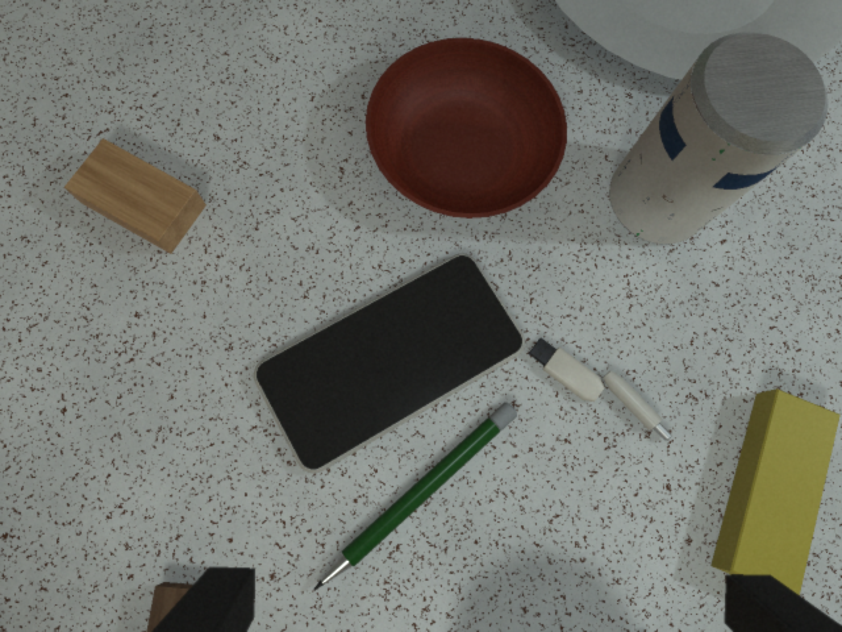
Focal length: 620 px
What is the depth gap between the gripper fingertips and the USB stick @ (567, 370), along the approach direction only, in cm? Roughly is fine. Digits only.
23
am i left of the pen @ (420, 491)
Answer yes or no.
no
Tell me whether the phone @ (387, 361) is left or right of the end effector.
left
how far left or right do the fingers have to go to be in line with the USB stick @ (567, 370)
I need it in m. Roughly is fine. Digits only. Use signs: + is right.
0.07
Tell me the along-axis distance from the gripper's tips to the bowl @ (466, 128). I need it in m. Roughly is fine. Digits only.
0.28
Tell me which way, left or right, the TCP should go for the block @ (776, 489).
right
